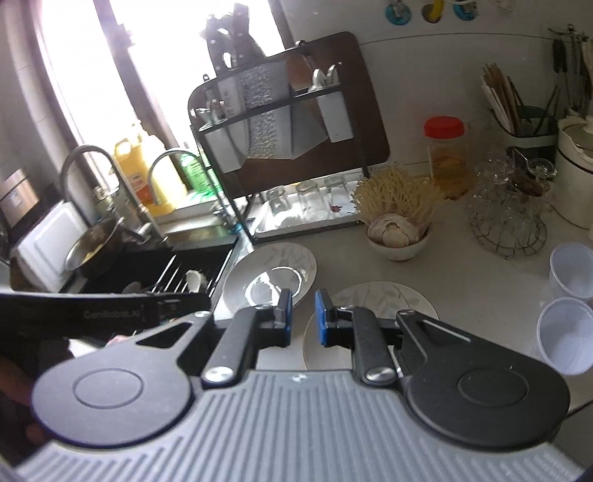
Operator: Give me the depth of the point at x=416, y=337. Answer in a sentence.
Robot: The z-distance from the camera to the point at x=416, y=337 is 7 centimeters.
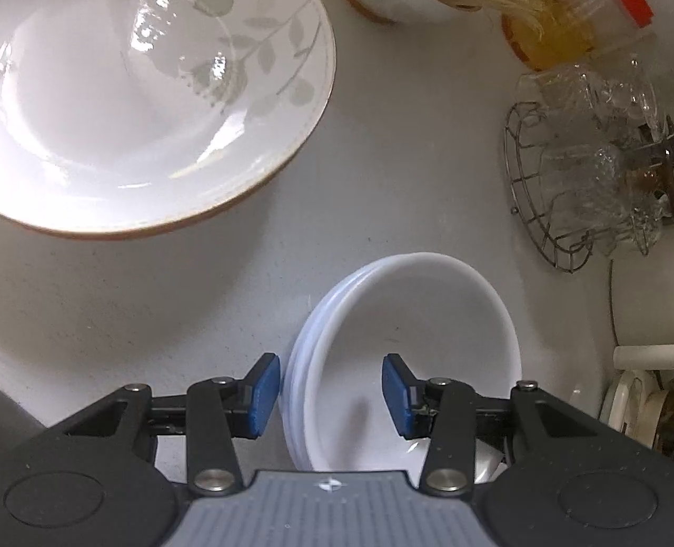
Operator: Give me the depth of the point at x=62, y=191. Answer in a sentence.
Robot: The z-distance from the camera to the point at x=62, y=191 is 13 centimeters.
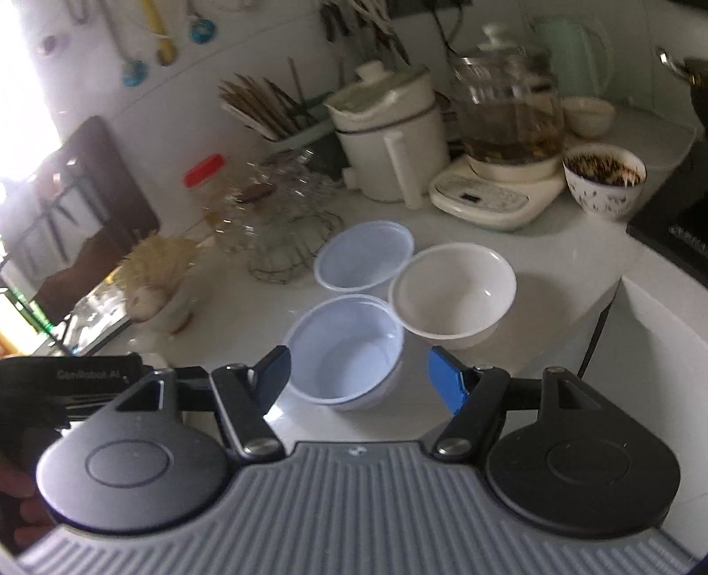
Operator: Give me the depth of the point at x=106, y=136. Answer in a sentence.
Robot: The z-distance from the camera to the point at x=106, y=136 is 46 centimeters.
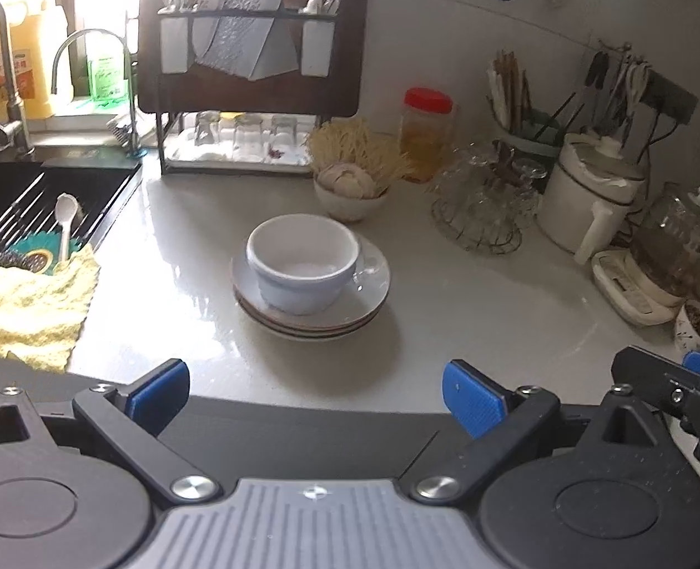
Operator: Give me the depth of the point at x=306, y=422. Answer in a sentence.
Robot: The z-distance from the camera to the point at x=306, y=422 is 41 centimeters.
